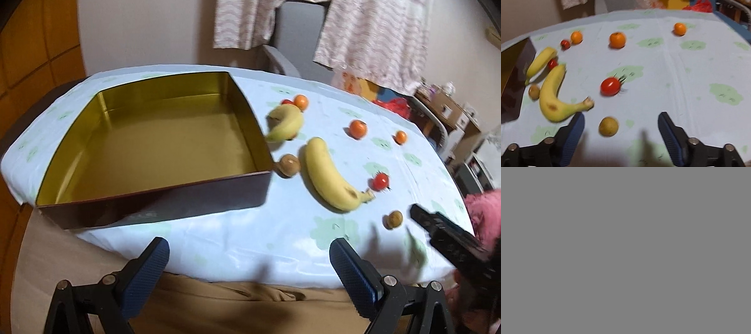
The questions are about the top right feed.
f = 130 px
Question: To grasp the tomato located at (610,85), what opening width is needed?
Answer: 31 millimetres.

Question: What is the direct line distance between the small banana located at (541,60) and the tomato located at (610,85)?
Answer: 159 millimetres.

